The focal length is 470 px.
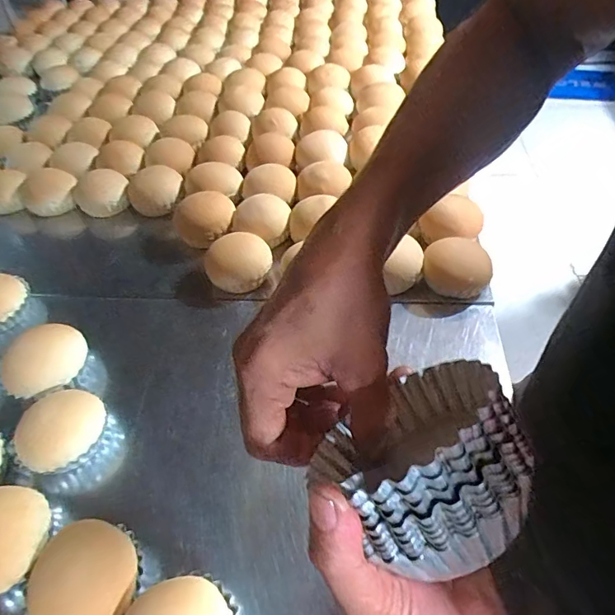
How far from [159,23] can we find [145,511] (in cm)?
115.2

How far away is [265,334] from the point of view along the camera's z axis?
24.0 cm

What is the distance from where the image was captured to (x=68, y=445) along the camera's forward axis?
475 mm

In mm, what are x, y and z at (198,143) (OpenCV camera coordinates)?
(-200, -302, 869)

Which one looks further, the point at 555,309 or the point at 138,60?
the point at 555,309

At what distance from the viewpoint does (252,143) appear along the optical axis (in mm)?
829

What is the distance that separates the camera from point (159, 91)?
95.4cm

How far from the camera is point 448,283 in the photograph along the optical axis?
1.986 ft

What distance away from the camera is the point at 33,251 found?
32.37 inches

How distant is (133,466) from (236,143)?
572 millimetres

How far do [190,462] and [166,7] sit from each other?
1184 mm

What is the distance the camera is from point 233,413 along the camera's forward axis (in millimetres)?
546

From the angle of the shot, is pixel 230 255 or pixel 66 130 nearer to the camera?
pixel 230 255

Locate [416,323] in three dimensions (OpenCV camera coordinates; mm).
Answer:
(145, 21, 631)

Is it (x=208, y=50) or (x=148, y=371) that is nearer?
(x=148, y=371)

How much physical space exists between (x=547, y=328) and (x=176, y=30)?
1.356 metres

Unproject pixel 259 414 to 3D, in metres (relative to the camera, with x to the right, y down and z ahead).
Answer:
(-0.024, 0.054, 0.239)

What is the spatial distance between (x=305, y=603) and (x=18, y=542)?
10.25 inches

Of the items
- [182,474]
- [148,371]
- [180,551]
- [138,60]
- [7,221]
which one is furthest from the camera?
[138,60]

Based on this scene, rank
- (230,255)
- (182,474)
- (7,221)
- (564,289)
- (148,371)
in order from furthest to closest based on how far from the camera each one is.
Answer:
(564,289)
(7,221)
(230,255)
(148,371)
(182,474)

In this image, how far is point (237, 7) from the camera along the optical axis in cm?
118.2

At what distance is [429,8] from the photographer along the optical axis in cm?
116.8

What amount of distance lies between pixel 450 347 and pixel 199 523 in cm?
37.8
